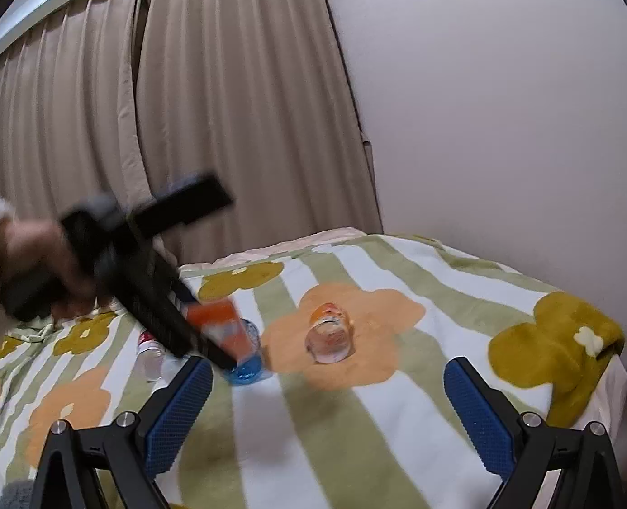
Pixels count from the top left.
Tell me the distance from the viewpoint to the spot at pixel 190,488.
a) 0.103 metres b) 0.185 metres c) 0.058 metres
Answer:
b)
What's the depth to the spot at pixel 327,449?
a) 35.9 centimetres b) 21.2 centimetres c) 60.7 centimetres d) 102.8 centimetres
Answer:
b)
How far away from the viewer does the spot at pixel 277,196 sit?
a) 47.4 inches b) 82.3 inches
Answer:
a)
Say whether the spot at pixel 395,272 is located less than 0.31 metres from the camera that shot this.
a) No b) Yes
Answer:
a)
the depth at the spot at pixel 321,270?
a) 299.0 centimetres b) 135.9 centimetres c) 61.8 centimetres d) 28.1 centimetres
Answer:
c)
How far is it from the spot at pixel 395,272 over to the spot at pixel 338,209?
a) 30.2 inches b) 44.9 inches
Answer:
a)
